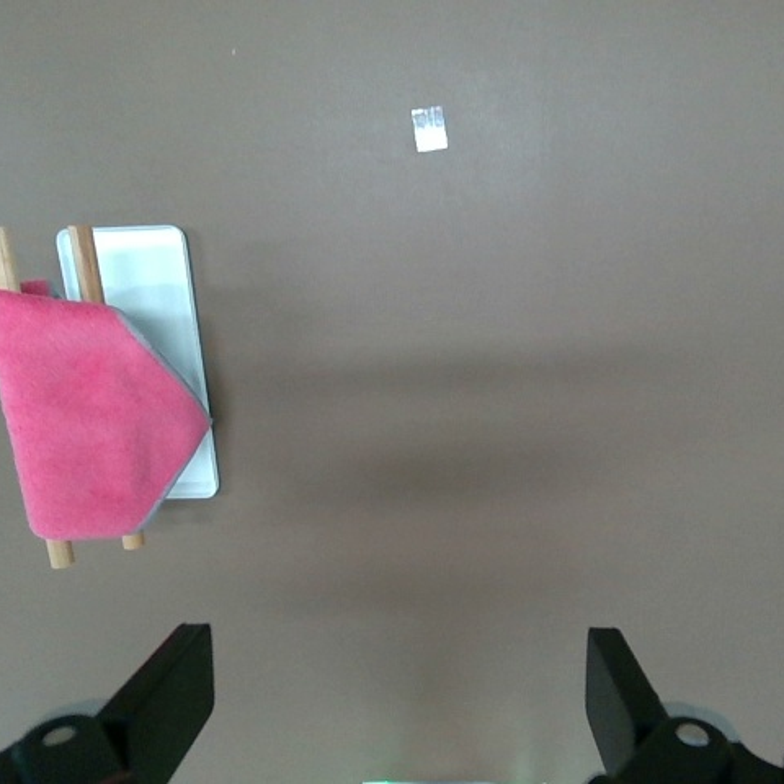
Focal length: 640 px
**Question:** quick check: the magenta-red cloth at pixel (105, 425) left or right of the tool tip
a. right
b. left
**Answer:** b

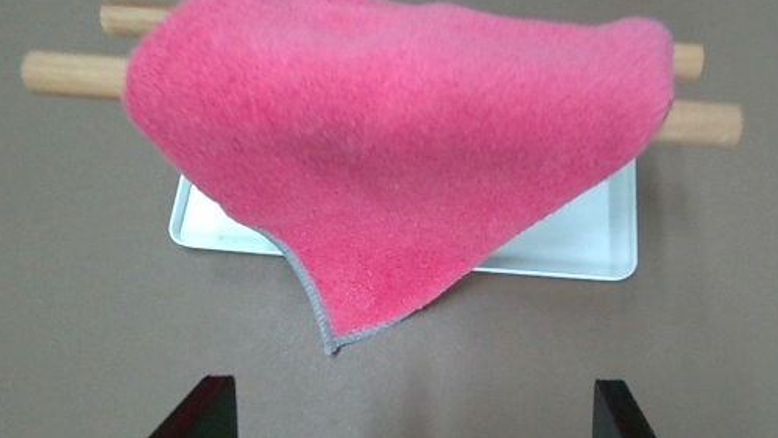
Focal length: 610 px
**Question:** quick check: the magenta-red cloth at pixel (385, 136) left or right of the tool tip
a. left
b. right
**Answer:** a

